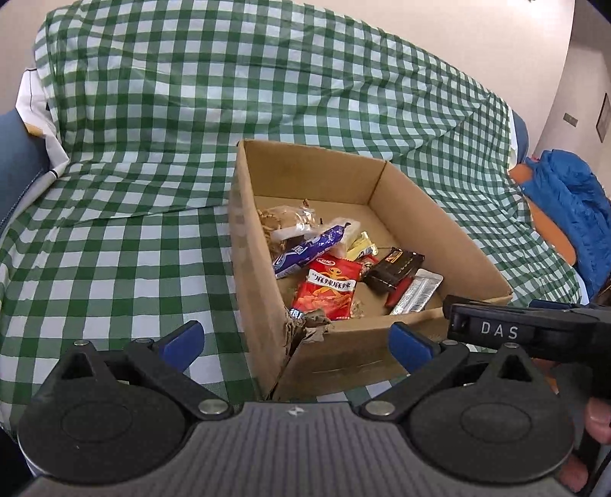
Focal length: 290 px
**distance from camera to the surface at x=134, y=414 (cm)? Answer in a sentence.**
In camera coordinates, the surface at x=134, y=414 has a depth of 5.0 centimeters.

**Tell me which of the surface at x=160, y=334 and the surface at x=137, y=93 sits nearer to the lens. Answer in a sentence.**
Looking at the surface at x=160, y=334 and the surface at x=137, y=93, the camera sits closer to the surface at x=160, y=334.

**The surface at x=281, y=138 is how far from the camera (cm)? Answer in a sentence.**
The z-distance from the camera to the surface at x=281, y=138 is 63.9 centimeters.

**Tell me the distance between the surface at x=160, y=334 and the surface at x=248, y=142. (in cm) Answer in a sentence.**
The straight-line distance between the surface at x=160, y=334 and the surface at x=248, y=142 is 30.0 centimeters.

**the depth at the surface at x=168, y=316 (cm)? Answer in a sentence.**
Along the camera's viewing axis, the surface at x=168, y=316 is 29.8 centimeters out.

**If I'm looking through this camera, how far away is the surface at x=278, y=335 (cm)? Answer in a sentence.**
The surface at x=278, y=335 is at a depth of 19.0 centimeters.

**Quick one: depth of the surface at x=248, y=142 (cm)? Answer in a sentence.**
The camera sees the surface at x=248, y=142 at a depth of 40.8 centimeters.

